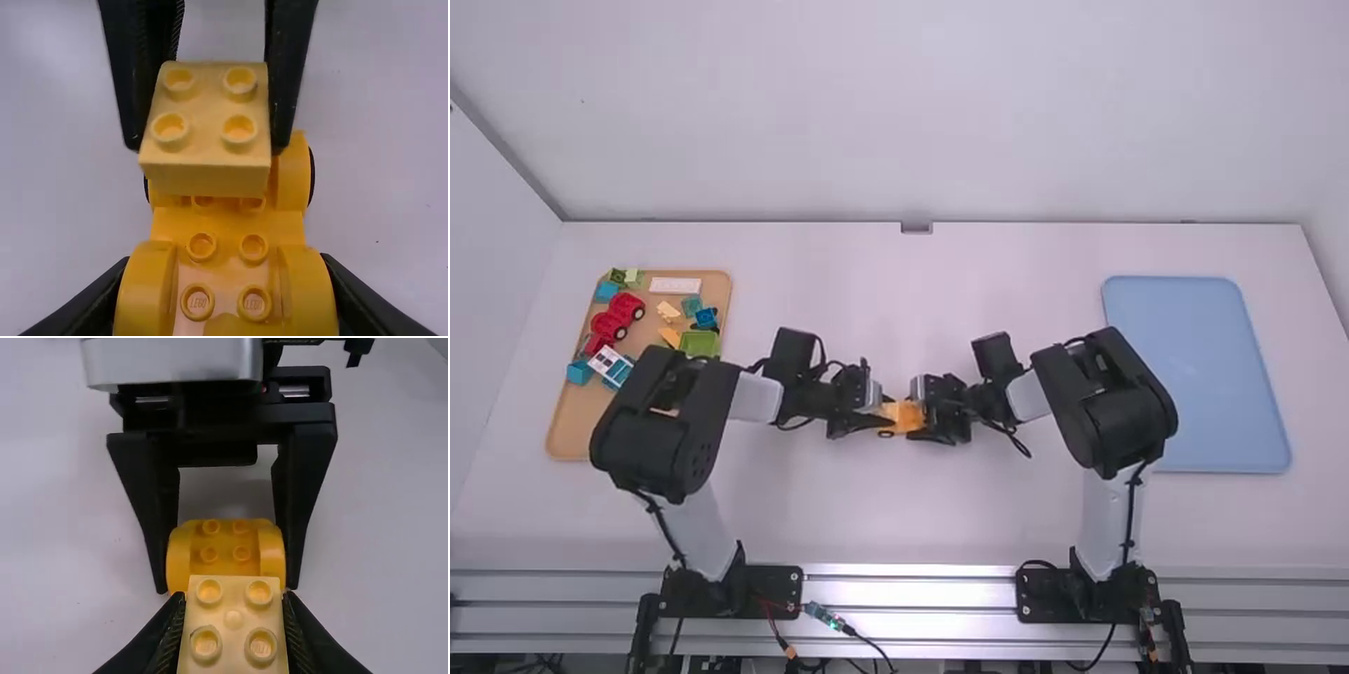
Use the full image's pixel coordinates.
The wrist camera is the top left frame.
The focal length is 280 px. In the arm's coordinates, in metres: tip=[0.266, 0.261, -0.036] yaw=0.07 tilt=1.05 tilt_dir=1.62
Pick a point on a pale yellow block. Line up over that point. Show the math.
Pale yellow block: at (205, 143)
Going straight down, the gripper lands at: (226, 271)
Error right in the picture ≈ -0.006 m
Error up in the picture ≈ 0.019 m
Picture right, in the arm's axes = (cos(yaw), sin(yaw)) = (cos(0.07), sin(0.07)) = (0.998, 0.070)
Picture up, in the arm's axes = (-sin(yaw), cos(yaw)) = (-0.070, 0.998)
Move = error right × picture right + error up × picture up = -0.006 × (0.998, 0.070) + 0.019 × (-0.070, 0.998) = (-0.007, 0.019) m
New position = tip + move = (0.266, 0.261) + (-0.007, 0.019) = (0.259, 0.280) m
Distance to move = √((-0.007)² + 0.019²) = 0.02025 m
Lined up to begin with (within 0.02 m)? 0.02025 ≥ 0.02, so no
